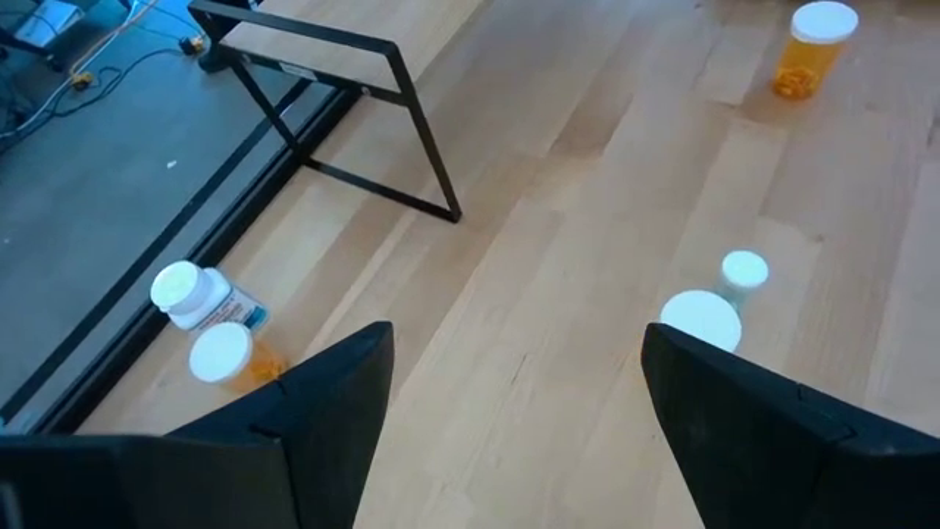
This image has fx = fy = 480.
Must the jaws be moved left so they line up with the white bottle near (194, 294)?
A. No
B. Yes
B
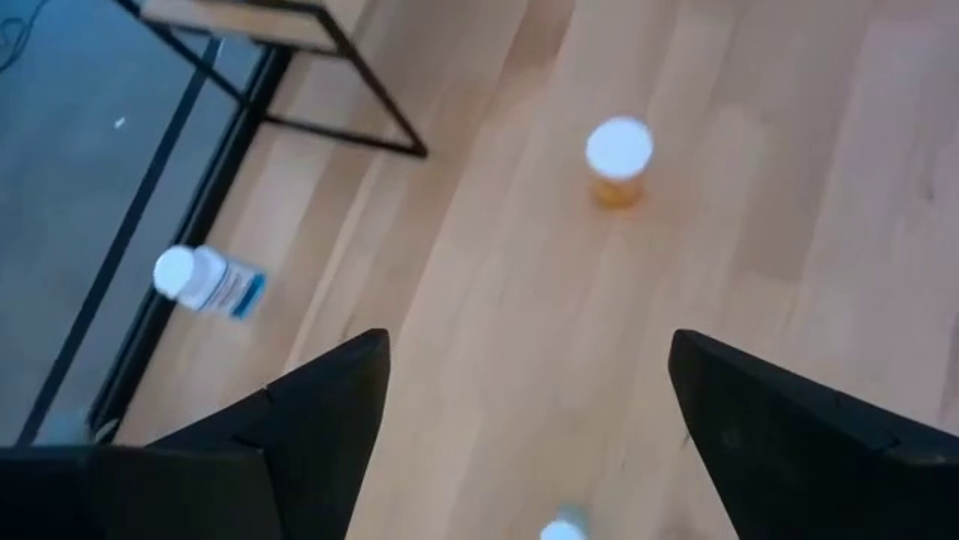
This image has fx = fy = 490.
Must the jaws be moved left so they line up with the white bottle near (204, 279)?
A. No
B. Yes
B
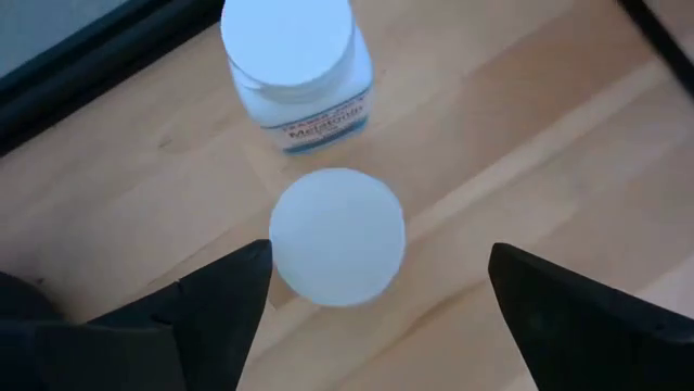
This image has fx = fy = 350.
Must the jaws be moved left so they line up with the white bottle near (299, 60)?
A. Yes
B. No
A
